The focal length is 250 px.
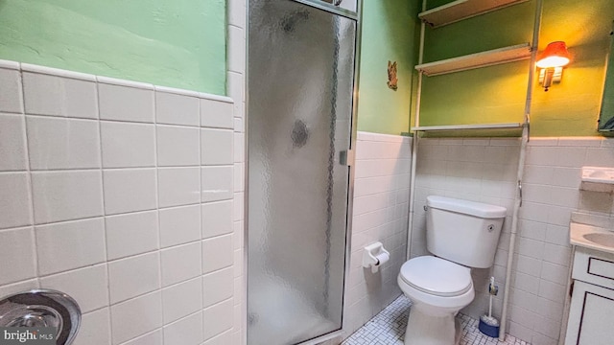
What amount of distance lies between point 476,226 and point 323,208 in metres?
0.95

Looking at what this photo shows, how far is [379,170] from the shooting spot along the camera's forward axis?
162 centimetres

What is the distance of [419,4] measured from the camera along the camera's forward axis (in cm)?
181

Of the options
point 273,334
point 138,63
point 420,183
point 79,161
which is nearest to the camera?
point 79,161

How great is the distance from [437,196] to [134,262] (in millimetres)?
1749

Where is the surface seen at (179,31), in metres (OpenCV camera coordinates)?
(-0.38, -0.42, 0.74)

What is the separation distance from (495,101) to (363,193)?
1.04m

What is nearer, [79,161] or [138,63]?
[79,161]

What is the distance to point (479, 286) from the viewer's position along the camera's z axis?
1692mm

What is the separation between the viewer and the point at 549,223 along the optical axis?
1.42 meters

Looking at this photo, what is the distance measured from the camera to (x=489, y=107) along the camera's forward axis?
162 cm

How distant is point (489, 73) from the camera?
5.26 ft

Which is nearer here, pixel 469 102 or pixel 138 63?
pixel 138 63

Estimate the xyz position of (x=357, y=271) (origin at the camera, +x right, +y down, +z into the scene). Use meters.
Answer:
(0.31, 0.61, 1.53)

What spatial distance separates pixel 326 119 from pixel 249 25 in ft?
1.84

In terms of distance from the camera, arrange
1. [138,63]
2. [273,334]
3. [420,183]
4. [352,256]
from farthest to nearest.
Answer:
[420,183] > [352,256] > [273,334] > [138,63]

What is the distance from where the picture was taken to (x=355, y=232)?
1.49 metres

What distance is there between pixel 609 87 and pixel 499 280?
1.20 meters

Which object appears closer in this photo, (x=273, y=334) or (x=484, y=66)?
(x=273, y=334)

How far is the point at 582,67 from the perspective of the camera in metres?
1.31

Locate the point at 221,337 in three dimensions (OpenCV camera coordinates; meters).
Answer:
(-0.29, 0.57, 0.86)

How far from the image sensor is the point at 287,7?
1.09m

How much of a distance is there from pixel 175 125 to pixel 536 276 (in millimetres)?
2018
